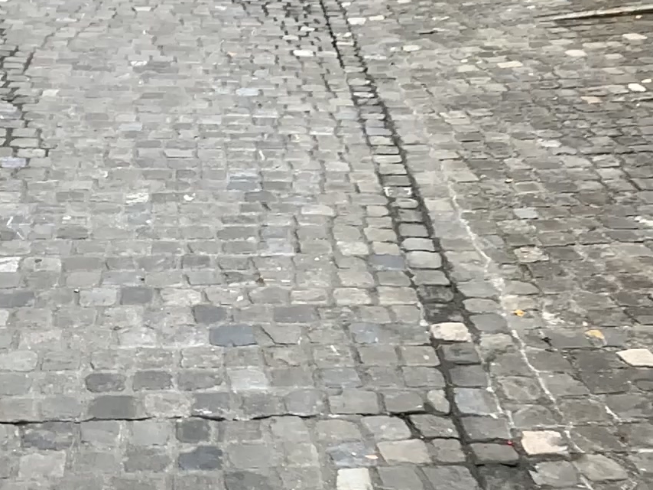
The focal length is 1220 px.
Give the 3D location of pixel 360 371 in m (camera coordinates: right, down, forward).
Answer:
(0.08, 0.28, 2.73)

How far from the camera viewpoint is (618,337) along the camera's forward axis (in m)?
2.97

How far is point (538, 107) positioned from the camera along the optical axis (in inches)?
186

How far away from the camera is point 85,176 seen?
375 cm

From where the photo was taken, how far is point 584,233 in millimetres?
3566

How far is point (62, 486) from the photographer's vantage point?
2.27m

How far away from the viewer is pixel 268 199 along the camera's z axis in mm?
3661

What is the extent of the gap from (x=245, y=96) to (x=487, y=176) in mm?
1125

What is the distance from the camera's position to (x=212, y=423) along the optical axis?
2497 mm

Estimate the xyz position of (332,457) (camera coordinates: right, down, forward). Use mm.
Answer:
(10, 416, 2410)

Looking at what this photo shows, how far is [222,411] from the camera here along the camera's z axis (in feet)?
8.34

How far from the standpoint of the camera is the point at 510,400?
8.72ft

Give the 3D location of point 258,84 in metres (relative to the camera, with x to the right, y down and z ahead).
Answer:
(-0.27, -0.63, 4.81)
